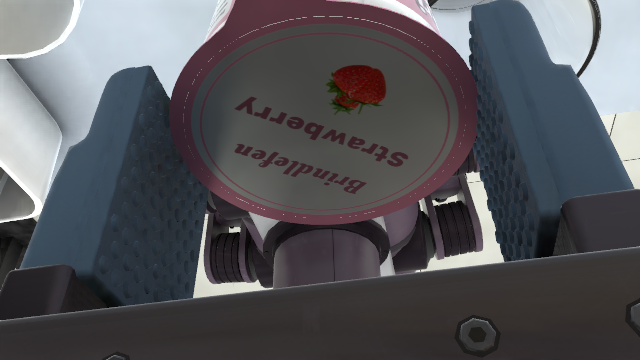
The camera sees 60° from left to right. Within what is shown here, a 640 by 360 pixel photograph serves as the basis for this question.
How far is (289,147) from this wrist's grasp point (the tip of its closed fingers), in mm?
13

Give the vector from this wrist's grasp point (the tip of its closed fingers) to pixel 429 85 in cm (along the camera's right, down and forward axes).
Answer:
(2.2, -0.1, -1.5)

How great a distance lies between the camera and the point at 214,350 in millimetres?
67

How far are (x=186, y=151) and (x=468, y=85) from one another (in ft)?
0.211

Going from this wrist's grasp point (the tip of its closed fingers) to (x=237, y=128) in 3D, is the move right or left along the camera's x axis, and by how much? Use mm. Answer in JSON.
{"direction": "left", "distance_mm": 19}

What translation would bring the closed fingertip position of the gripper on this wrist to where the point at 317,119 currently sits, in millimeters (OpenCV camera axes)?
(-1, 5, -8)

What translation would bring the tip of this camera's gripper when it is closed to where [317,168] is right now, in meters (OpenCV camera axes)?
(-0.001, 0.015, 0.004)

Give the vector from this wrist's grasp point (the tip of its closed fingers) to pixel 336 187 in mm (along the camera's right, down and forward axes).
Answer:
(4, 20, 10)

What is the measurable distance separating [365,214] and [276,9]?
6.6 centimetres

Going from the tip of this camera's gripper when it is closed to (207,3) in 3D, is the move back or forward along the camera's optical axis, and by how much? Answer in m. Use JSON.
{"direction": "forward", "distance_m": 0.181}

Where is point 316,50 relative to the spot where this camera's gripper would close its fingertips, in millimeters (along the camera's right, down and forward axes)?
(-1, -7, -22)

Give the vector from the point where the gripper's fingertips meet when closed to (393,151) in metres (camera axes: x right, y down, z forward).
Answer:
(0.017, 0.012, 0.000)

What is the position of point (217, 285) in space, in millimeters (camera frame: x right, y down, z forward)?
(-394, 406, 2150)

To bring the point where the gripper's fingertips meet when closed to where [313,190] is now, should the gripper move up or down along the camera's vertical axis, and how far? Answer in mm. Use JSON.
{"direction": "down", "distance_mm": 21}

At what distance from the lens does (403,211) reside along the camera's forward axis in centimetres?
89.5

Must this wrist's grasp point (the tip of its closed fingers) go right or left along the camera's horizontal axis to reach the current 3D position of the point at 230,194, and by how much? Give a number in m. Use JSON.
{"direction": "left", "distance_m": 0.023}

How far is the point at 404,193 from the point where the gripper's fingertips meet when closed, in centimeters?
3.3

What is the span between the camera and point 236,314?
2.72 inches

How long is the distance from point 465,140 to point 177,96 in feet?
0.211

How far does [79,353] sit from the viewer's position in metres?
0.070
